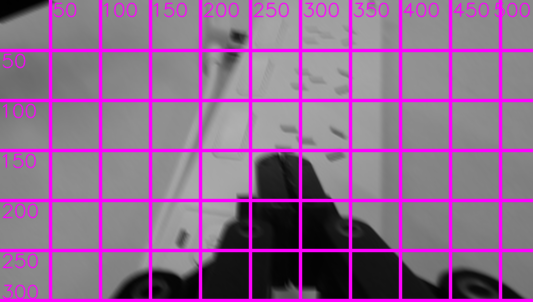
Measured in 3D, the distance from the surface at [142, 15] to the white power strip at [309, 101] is 226 mm.
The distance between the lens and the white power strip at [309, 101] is 162 mm.
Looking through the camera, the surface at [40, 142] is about 200 mm away.
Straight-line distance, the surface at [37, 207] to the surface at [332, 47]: 194 mm.
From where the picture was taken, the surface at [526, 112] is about 174 mm away.
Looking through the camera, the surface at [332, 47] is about 189 mm away.
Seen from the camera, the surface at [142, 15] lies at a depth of 299 mm.
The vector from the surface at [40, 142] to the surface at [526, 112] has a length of 295 mm.
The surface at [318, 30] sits 203 mm from the camera.
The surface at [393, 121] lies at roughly 180 mm from the camera.
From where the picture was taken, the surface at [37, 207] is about 166 mm away.
